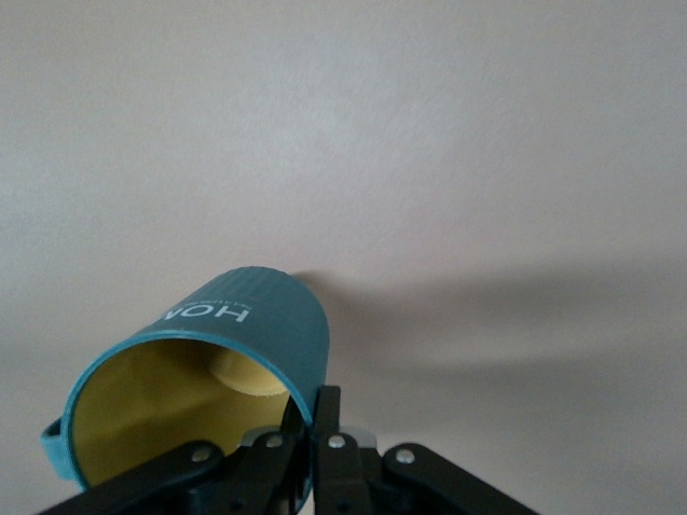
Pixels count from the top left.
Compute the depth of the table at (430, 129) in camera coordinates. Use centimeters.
It's roughly 23.9 cm from the lens.
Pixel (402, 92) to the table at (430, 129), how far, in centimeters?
approx 2.7 cm
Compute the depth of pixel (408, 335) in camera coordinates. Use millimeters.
Approximately 256 mm.
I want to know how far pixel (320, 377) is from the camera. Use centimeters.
About 15.9 cm from the camera.
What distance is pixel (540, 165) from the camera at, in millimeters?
Roughly 231 mm.
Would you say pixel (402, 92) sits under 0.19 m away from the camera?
no
